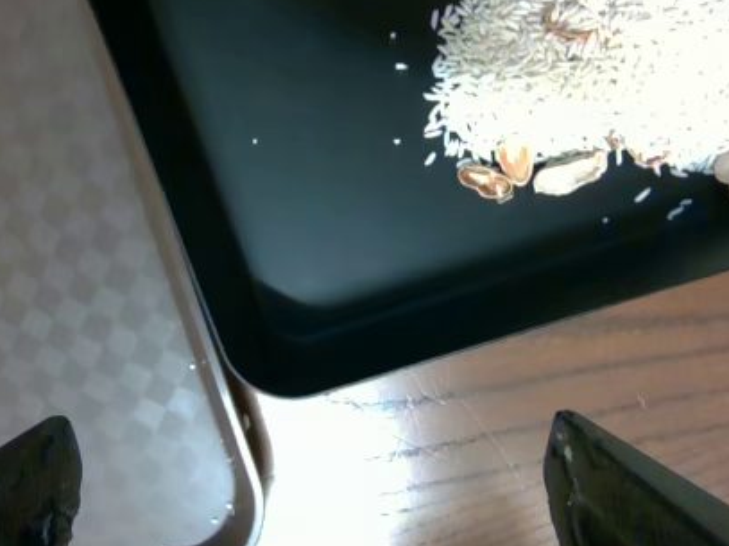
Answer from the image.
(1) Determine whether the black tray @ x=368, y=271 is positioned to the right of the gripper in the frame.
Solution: Yes.
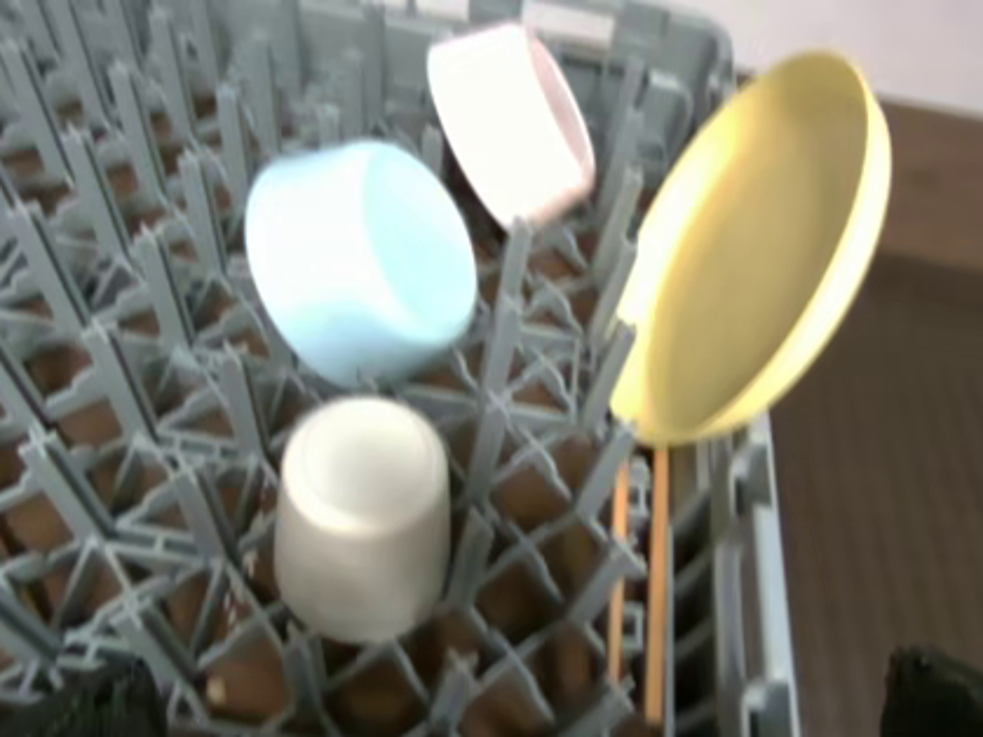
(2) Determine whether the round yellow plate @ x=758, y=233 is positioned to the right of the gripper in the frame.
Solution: Yes.
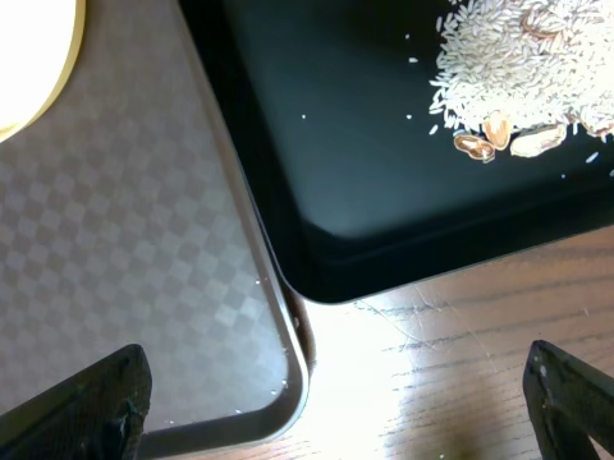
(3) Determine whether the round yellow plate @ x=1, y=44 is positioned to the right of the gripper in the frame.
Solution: No.
